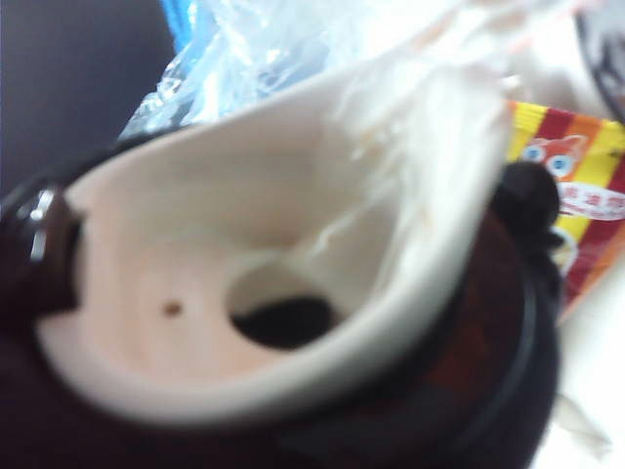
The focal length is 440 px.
<question>Where along the depth axis is the surface at (529, 42), counting from the camera?
[a] 200mm
[b] 351mm</question>
<answer>[a] 200mm</answer>
<question>Can you tell me which is farther away, the surface at (228, 26) or the surface at (88, 50)?
[a] the surface at (88, 50)
[b] the surface at (228, 26)</question>
<answer>[a] the surface at (88, 50)</answer>
<question>Between the surface at (24, 54) and the surface at (550, 29), what's closest to the camera?
[a] the surface at (24, 54)
[b] the surface at (550, 29)</question>
<answer>[b] the surface at (550, 29)</answer>
